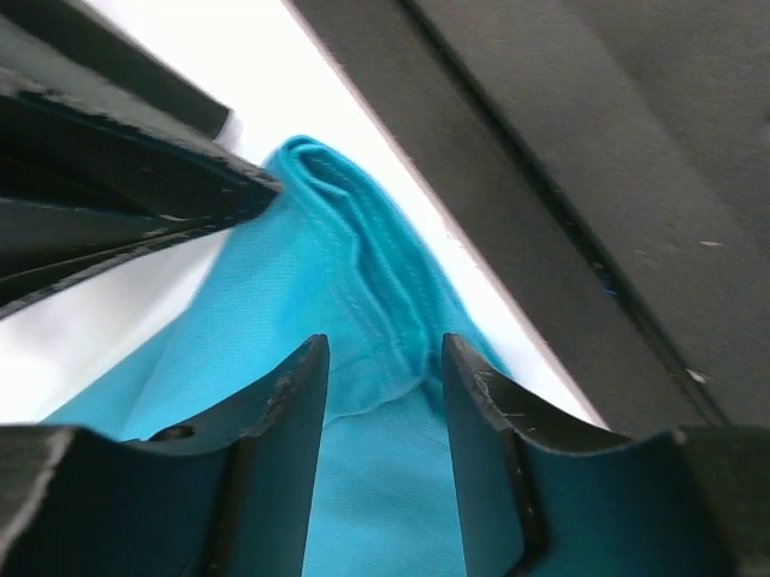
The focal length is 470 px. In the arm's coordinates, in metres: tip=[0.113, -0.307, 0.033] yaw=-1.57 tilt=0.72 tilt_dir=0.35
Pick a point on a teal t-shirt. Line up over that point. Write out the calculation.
Teal t-shirt: pixel (361, 277)
Spot straight below the gripper: (397, 330)
Error right in the picture ~ -0.013 m
Error up in the picture ~ 0.019 m
Picture right, in the arm's axes = (cos(yaw), sin(yaw)) = (cos(-1.57), sin(-1.57)) = (0.001, -1.000)
Picture up, in the arm's axes = (-sin(yaw), cos(yaw)) = (1.000, 0.001)
Move = error right * picture right + error up * picture up = -0.013 * (0.001, -1.000) + 0.019 * (1.000, 0.001) = (0.019, 0.013) m
New position = tip + move = (0.113, -0.307) + (0.019, 0.013) = (0.132, -0.294) m
Distance to move = sqrt(0.019**2 + 0.013**2) = 0.023 m
Lined up to begin with (within 0.02 m)? 0.023 >= 0.02, so no
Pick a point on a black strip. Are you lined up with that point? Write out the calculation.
Black strip: pixel (578, 180)
Spot straight below the gripper: (397, 330)
Error right in the picture ~ 0.056 m
Error up in the picture ~ 0.051 m
Picture right, in the arm's axes = (cos(yaw), sin(yaw)) = (cos(-1.57), sin(-1.57)) = (0.001, -1.000)
Picture up, in the arm's axes = (-sin(yaw), cos(yaw)) = (1.000, 0.001)
Move = error right * picture right + error up * picture up = 0.056 * (0.001, -1.000) + 0.051 * (1.000, 0.001) = (0.051, -0.056) m
New position = tip + move = (0.113, -0.307) + (0.051, -0.056) = (0.164, -0.363) m
Distance to move = sqrt(0.051**2 + (-0.056)**2) = 0.076 m
Lined up (within 0.02 m)? 0.076 >= 0.02, so no
